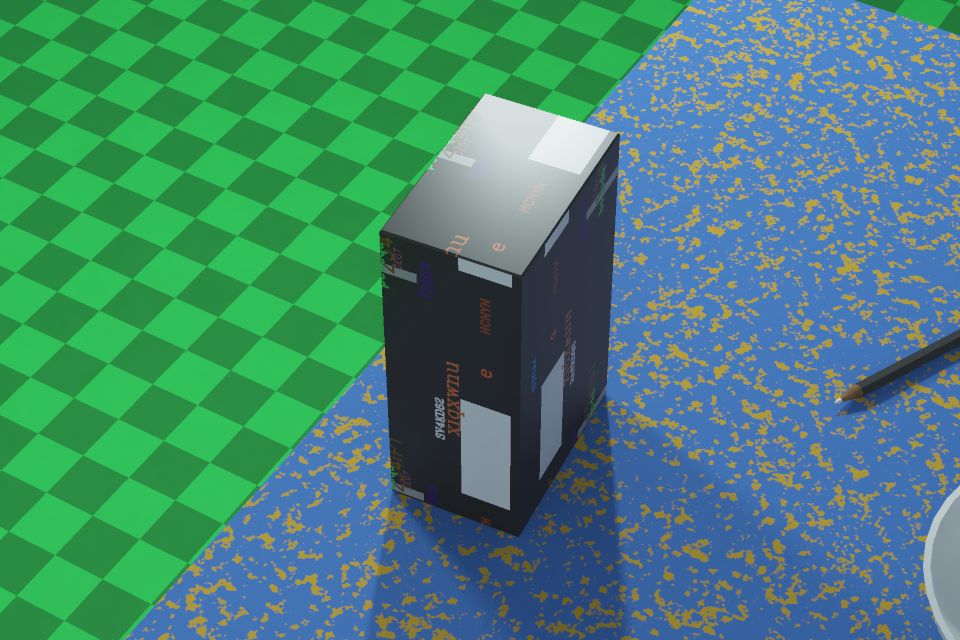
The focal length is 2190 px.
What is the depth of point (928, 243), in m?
1.100
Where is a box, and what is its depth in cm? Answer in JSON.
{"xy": [498, 310], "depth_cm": 87.3}
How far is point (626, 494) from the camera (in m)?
0.983
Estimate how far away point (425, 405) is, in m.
0.933
